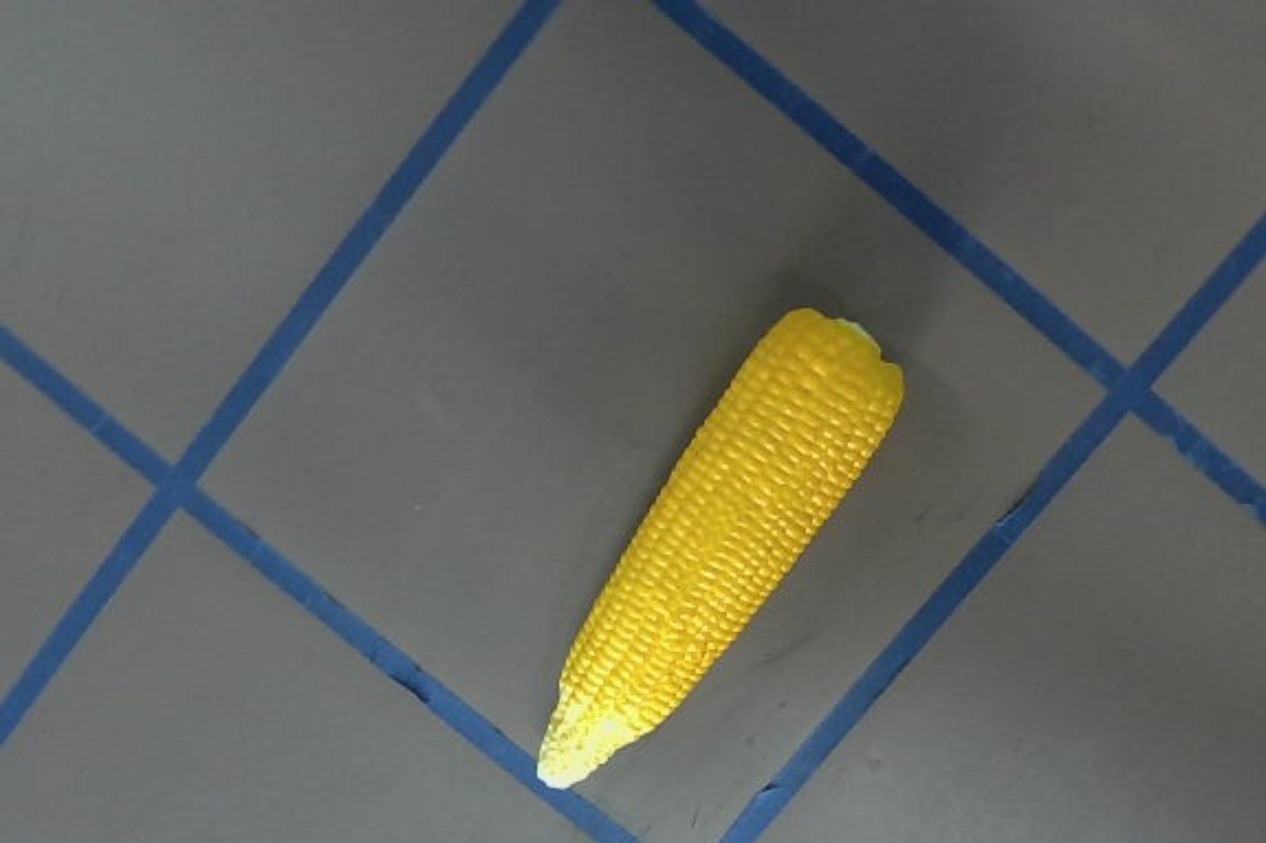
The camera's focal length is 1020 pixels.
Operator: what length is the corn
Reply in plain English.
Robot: That's around 18.1 centimetres.
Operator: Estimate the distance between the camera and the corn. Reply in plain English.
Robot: Roughly 31.1 centimetres from the viewpoint.
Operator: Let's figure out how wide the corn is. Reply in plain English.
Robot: Around 4.6 centimetres, I'd say.
